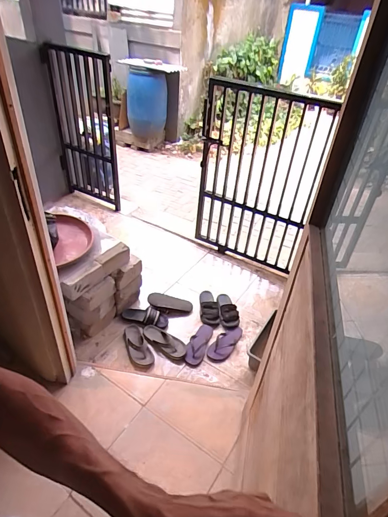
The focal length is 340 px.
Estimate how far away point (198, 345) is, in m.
1.797
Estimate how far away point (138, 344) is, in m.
1.748
